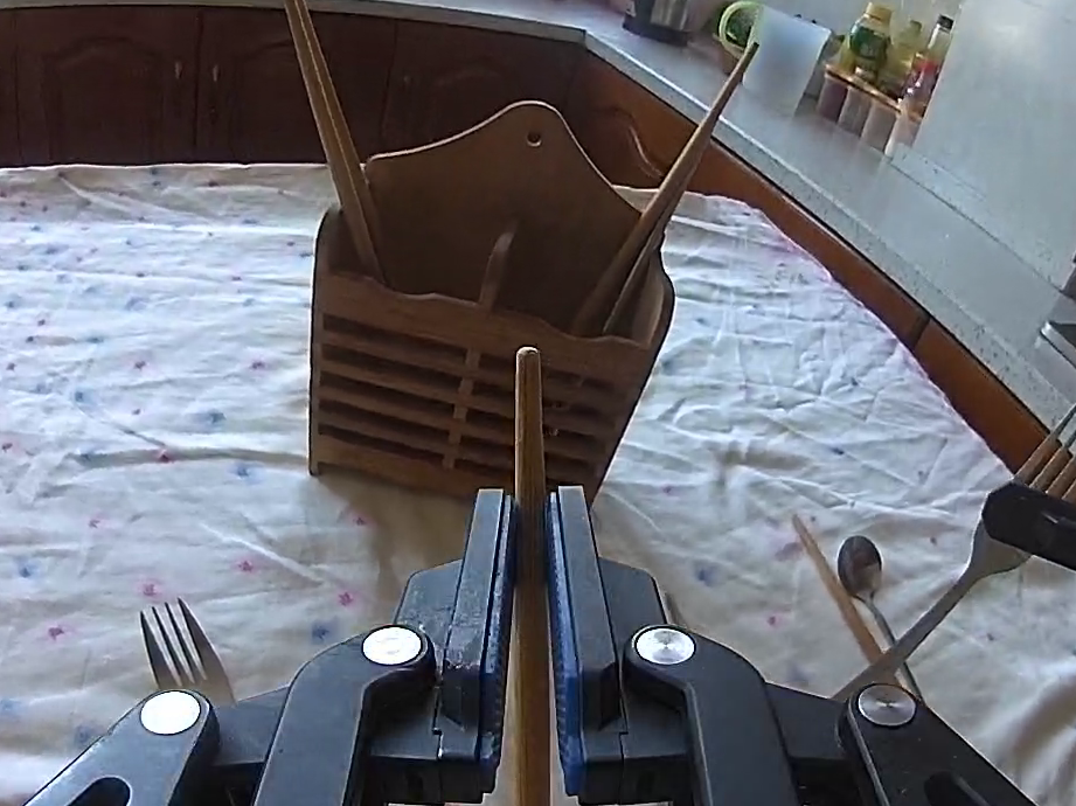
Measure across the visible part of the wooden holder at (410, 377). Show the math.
Physical size: about 14.4 cm
Edge pixels: (311, 337), (641, 392)
Apparent size = sqrt((641 - 311)^2 + (392 - 337)^2) = 335 px
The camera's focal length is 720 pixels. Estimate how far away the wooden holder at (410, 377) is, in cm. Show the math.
Distance from the camera = focal length * physical size / apparent size = 720 * 14.4 / 335 = 30.9 cm
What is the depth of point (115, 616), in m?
0.25
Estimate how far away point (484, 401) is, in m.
0.31
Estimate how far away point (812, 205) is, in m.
0.79
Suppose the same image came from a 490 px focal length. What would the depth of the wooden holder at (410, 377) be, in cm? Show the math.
Distance from the camera = focal length * physical size / apparent size = 490 * 14.4 / 335 = 21.1 cm
